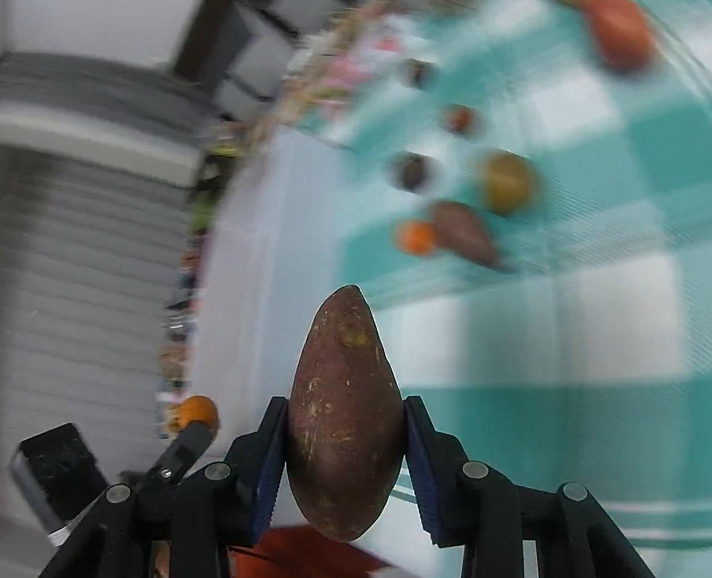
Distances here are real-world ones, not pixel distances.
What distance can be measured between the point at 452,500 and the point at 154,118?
2123mm

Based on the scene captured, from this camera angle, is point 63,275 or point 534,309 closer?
point 534,309

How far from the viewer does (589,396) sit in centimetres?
15.7

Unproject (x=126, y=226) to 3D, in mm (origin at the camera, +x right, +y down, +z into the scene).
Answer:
(-1983, -589, 2454)

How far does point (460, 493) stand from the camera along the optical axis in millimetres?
65

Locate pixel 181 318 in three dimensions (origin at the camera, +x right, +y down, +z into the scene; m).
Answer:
(-0.628, 0.098, 1.116)

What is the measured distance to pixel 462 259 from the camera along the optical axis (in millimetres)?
261

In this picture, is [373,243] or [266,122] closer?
[373,243]

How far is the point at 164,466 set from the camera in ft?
0.63

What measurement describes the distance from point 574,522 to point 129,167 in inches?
92.29

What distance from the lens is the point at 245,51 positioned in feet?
3.81

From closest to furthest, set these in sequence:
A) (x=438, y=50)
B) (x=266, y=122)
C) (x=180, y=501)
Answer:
(x=180, y=501)
(x=438, y=50)
(x=266, y=122)

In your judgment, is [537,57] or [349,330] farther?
[537,57]

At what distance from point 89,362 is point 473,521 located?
3.21 metres

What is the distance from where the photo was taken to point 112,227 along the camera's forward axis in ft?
7.77

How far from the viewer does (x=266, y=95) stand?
52.48 inches

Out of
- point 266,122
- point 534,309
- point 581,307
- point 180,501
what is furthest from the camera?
point 266,122

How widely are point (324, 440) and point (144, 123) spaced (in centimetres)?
214.0

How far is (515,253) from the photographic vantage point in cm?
22.3

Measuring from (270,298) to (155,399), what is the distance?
2954 millimetres

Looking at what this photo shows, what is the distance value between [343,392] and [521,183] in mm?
209

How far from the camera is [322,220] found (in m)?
0.46

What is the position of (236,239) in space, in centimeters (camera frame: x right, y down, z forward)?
(-24.7, -10.6, 67.7)
